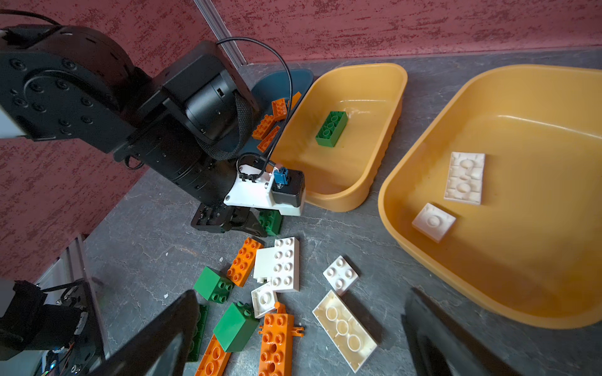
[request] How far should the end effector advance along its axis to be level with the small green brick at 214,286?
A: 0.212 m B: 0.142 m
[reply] B: 0.142 m
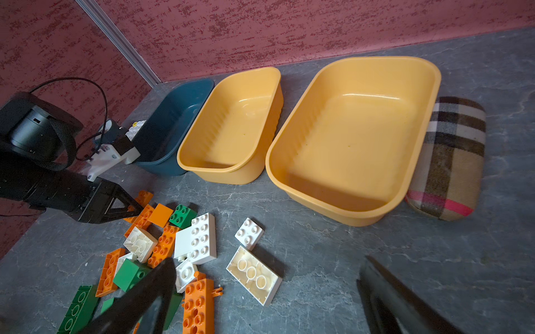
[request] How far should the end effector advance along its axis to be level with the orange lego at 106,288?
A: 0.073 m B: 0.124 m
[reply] B: 0.124 m
